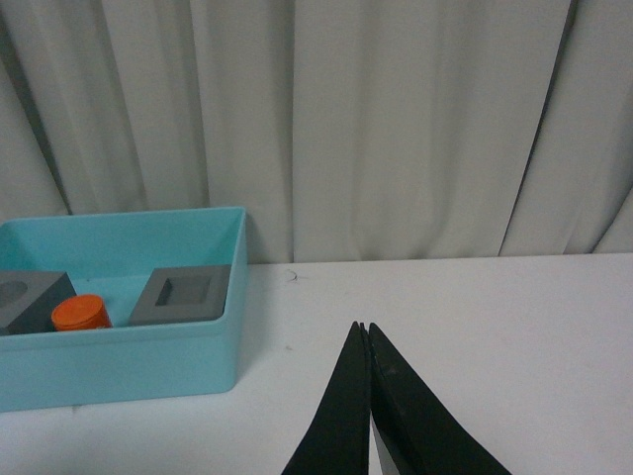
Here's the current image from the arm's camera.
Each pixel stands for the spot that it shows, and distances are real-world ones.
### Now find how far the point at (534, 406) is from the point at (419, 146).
0.323 metres

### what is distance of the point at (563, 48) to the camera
0.445 metres

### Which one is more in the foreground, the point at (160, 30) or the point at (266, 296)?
The point at (160, 30)

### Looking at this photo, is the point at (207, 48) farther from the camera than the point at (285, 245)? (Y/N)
N

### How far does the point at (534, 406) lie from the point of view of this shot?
0.387 metres

